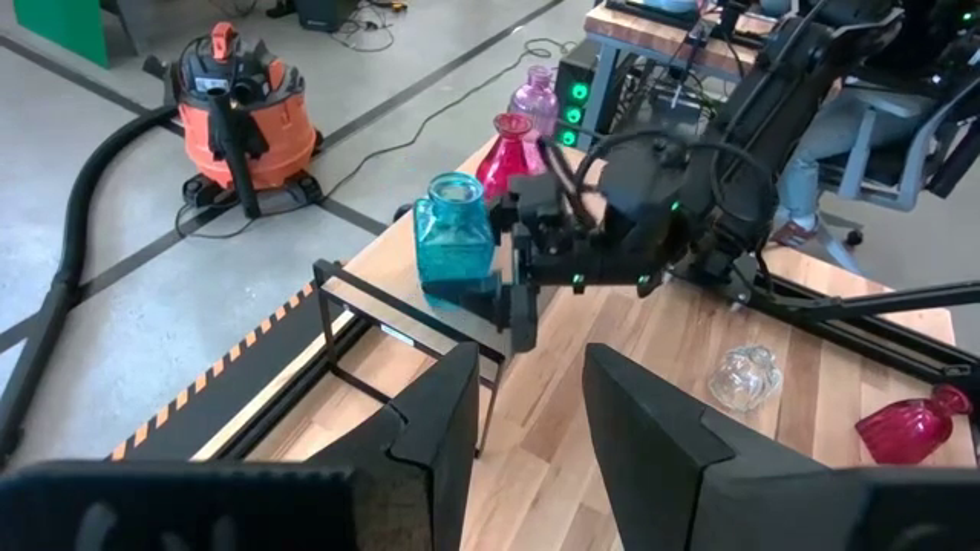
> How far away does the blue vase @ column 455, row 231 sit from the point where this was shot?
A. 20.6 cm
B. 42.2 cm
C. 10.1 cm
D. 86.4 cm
B.
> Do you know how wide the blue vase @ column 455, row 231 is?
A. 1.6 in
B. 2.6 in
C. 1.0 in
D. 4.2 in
B.
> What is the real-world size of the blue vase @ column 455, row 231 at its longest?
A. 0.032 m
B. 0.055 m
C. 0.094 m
C.
